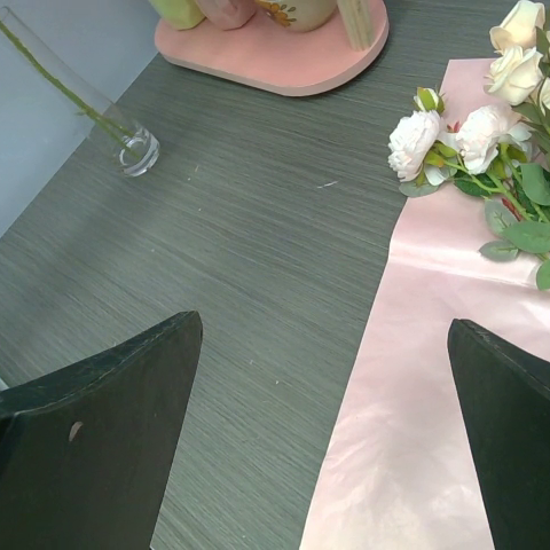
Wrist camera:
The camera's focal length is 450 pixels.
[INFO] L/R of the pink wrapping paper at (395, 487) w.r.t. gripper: Right.
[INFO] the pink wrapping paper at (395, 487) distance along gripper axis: 10 millimetres.
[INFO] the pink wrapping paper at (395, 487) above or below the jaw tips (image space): Below.
